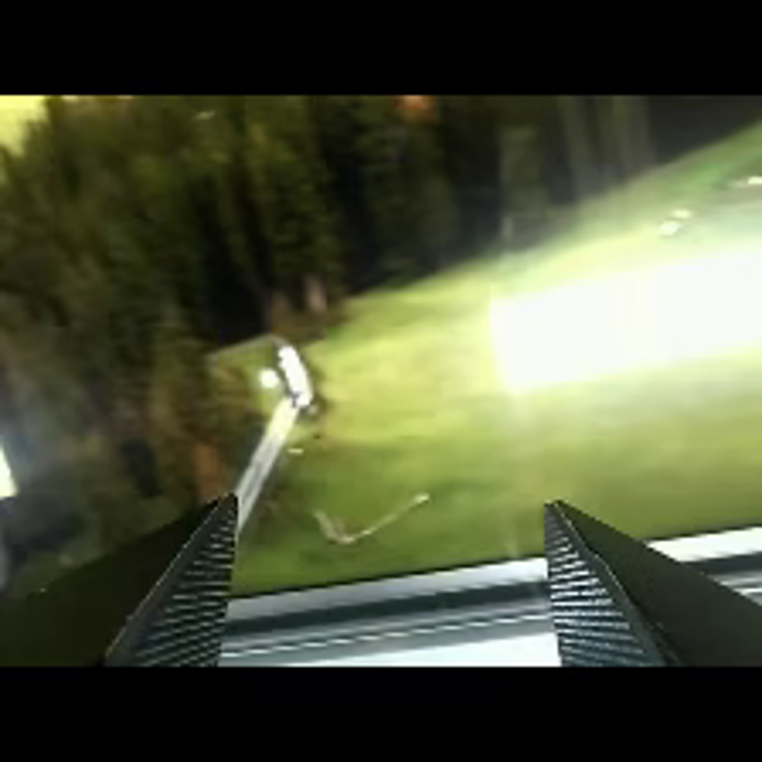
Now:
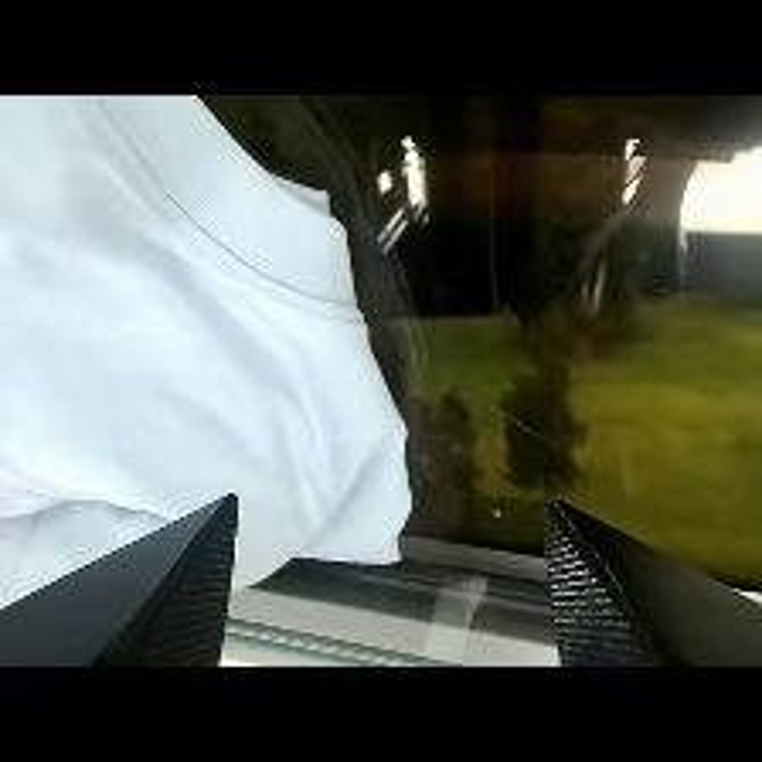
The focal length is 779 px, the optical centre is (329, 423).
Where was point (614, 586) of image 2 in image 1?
on the gripper
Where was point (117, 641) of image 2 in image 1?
on the gripper
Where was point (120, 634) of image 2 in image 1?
on the gripper
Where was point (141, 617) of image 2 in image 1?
on the gripper
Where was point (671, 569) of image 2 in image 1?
on the gripper
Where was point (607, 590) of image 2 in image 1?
on the gripper
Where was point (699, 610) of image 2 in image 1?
on the gripper
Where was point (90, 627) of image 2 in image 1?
on the gripper
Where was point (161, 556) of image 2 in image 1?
on the gripper
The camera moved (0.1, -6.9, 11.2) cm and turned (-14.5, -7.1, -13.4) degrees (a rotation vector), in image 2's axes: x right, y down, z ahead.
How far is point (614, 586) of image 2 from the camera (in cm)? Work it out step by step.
Match in image 1: it moves with the camera, so can't triangulate
Depth by eye: about 14.6 cm
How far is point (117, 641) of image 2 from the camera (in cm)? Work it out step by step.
Match in image 1: it moves with the camera, so can't triangulate
Depth by eye: about 12.5 cm
